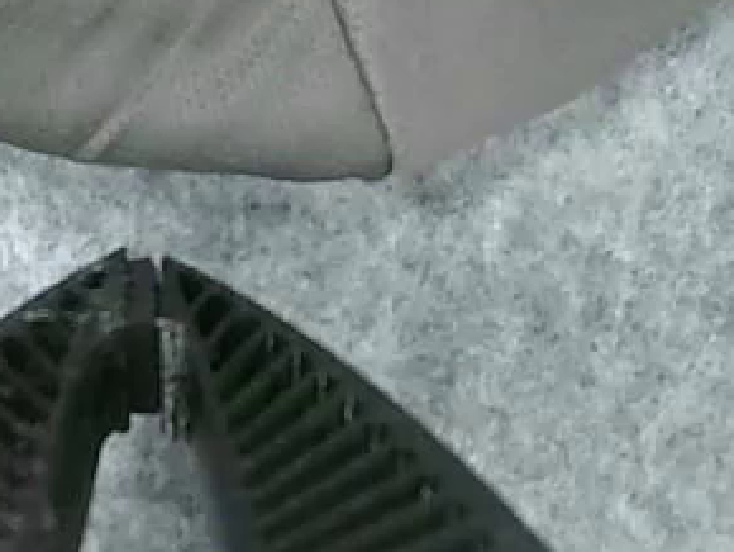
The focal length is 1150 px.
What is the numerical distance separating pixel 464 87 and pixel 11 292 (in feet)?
0.202

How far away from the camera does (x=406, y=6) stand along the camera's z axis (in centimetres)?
13.9

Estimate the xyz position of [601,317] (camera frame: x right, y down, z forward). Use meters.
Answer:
(0.030, 0.005, 0.155)

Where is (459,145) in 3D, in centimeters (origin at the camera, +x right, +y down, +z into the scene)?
(1.1, -1.6, 14.2)

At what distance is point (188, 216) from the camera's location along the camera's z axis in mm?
143

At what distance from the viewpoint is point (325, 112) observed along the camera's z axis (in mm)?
137

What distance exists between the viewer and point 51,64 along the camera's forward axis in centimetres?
13.1

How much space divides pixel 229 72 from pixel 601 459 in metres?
0.069

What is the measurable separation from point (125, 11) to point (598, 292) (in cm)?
7.1

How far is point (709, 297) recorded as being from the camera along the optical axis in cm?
15.8

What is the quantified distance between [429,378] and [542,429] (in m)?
0.016

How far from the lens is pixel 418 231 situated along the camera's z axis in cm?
15.0

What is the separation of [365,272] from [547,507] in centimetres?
3.8

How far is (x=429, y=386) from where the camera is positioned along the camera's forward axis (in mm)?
151

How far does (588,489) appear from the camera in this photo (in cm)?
15.6

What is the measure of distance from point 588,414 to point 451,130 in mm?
42

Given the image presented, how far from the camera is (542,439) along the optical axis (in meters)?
0.155

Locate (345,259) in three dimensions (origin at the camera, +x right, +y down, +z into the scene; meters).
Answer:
(-0.003, -0.002, 0.148)
